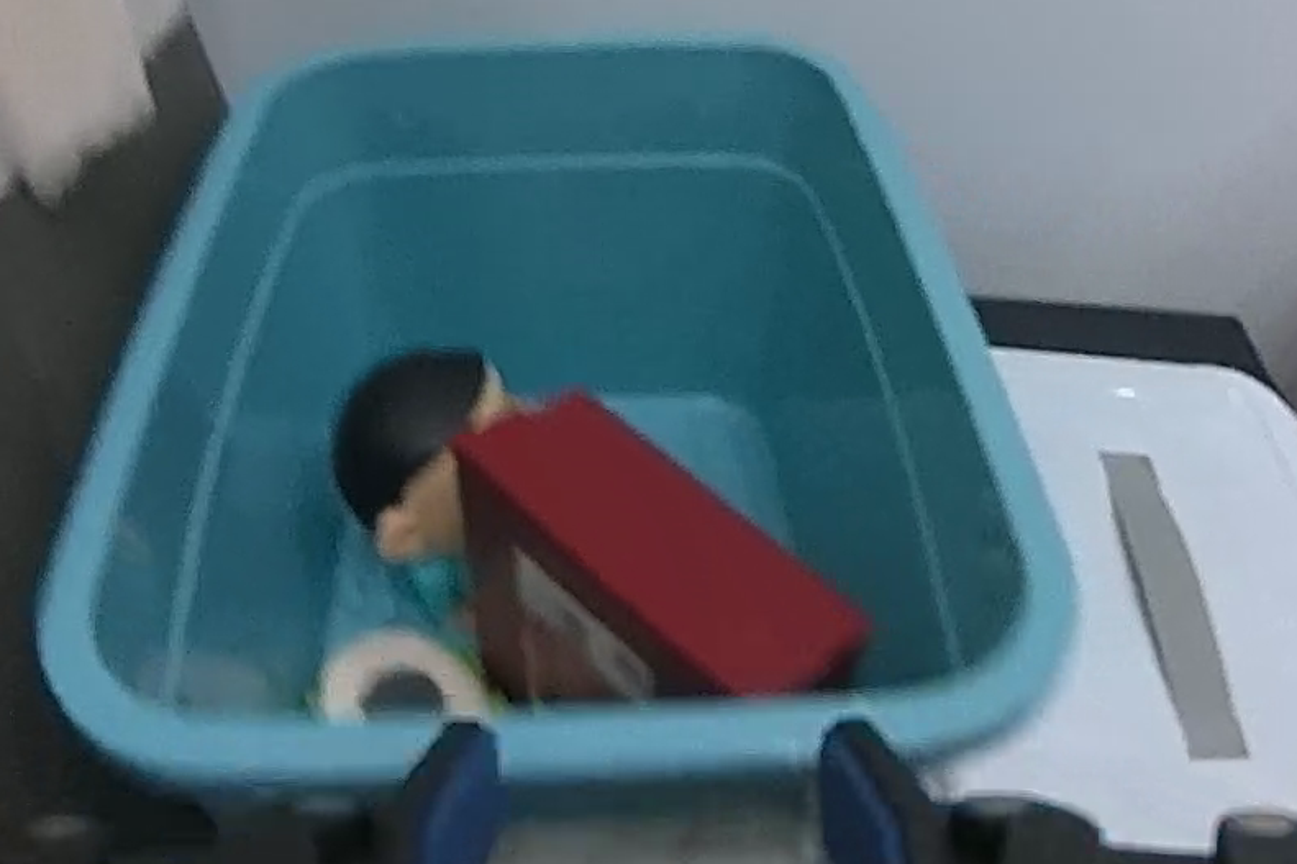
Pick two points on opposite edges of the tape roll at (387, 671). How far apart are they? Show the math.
True size ≈ 4.5 cm
Edges: (322, 676), (477, 671)
Apparent size = √((477 - 322)² + (676 - 671)²) = 155 px
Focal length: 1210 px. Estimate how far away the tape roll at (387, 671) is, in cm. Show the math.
Depth = focal length × true size / apparent size = 1210 × 4.5 / 155 = 35.1 cm
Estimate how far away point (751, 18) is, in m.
0.46
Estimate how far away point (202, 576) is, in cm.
28.2
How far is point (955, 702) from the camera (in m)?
0.20
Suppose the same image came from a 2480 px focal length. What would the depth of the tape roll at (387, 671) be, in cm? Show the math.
Depth = focal length × true size / apparent size = 2480 × 4.5 / 155 = 72.0 cm
